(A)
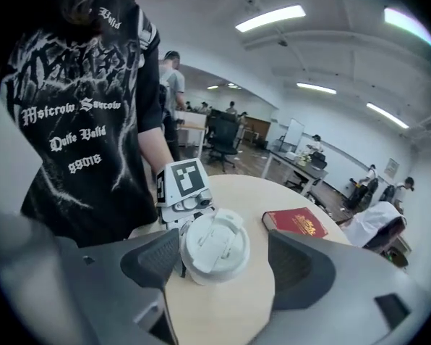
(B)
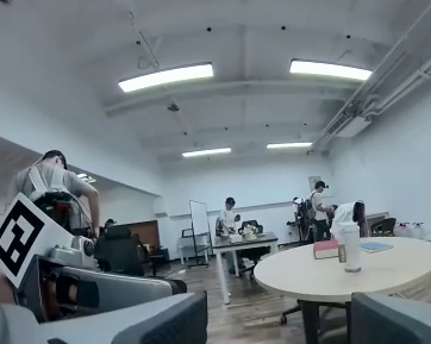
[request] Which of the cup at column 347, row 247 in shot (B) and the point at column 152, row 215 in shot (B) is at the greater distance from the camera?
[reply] The point at column 152, row 215 in shot (B).
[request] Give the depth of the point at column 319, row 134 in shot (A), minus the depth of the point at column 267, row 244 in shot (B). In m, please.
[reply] 1.08 m.
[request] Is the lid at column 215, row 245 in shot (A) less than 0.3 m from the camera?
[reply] Yes.
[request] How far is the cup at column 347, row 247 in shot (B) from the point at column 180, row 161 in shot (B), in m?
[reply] About 6.10 m.
